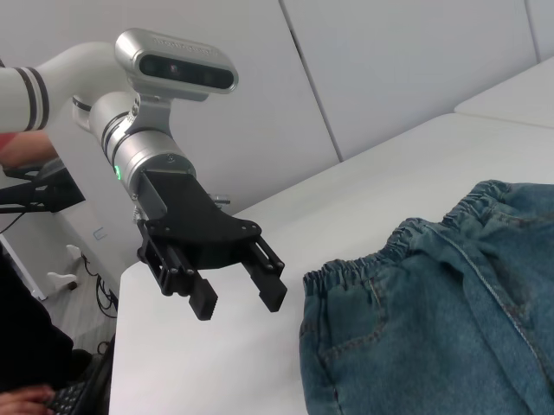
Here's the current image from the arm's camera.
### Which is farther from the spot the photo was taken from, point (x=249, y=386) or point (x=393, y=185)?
Point (x=393, y=185)

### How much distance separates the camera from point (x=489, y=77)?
90.9 cm

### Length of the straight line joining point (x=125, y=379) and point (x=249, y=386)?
16.2 cm

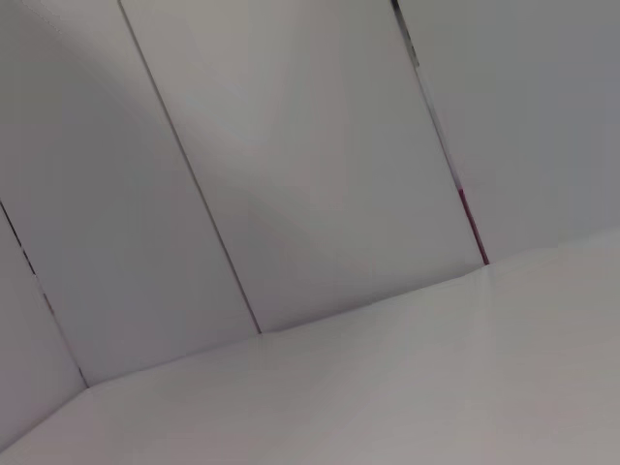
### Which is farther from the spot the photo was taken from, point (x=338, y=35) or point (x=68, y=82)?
Point (x=68, y=82)

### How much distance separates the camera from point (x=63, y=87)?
90.0 cm

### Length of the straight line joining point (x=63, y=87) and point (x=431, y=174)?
56.8 cm

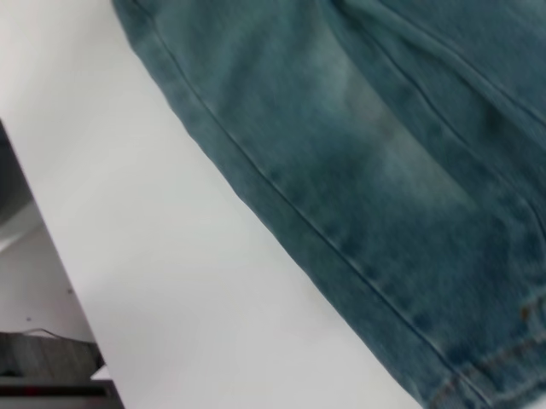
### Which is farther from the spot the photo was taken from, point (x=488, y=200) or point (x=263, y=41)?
Point (x=263, y=41)

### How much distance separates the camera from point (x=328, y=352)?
27.1 cm

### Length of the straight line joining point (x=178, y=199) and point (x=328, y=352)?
14.4 cm

